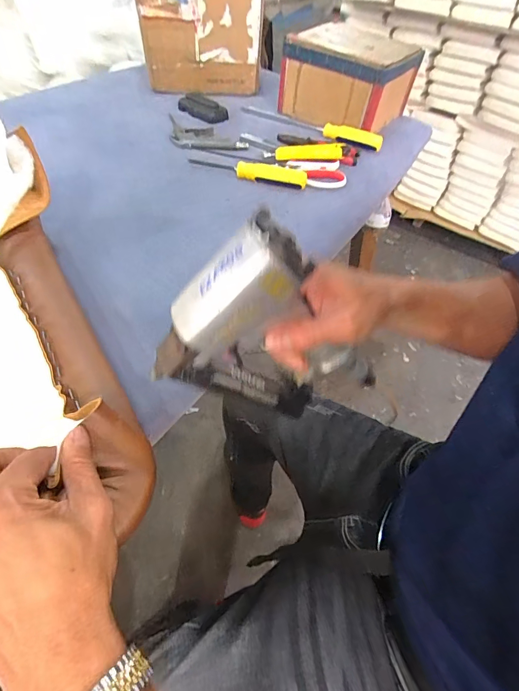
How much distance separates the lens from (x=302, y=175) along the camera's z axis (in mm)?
609

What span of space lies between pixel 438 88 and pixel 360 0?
0.428 metres

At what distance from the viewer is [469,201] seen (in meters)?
1.698

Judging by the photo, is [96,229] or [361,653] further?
[96,229]

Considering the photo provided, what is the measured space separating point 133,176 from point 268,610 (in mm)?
641

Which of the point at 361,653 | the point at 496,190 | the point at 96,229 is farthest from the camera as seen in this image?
the point at 496,190

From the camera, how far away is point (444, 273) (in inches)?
68.10

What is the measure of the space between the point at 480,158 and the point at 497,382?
1670 millimetres

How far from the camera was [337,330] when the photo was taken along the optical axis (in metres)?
0.272

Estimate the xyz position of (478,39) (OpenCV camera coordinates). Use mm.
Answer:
(760, -1062, 1288)

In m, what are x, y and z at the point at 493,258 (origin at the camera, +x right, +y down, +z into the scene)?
(1.087, -0.407, 1.730)

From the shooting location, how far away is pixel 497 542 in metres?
0.251

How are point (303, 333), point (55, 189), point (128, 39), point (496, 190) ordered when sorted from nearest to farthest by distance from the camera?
point (303, 333)
point (55, 189)
point (128, 39)
point (496, 190)

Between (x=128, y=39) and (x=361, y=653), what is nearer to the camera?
(x=361, y=653)

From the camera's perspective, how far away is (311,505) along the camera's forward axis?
19.63 inches

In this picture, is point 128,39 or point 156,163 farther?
point 128,39

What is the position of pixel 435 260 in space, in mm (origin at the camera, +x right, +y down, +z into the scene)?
(841, -403, 1773)

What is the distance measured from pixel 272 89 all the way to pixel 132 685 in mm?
990

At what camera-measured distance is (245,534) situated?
3.203 feet

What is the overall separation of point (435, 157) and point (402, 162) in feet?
3.618

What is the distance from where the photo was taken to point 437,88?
144.7cm

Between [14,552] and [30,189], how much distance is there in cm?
39.9

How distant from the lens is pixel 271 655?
0.405 m
